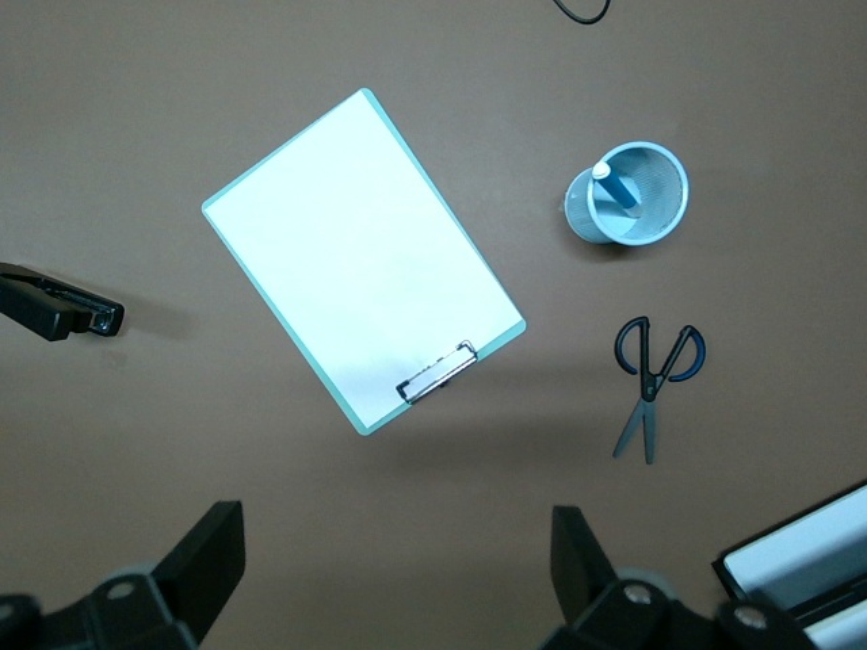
Prompt: how far should the hand go to the side and up or down to be in front of the clipboard at pixel (339, 226)
(Unit: millimeters) A rough figure will do. Leave out the unit. Positive means right and down.
Response: [-90, -120]

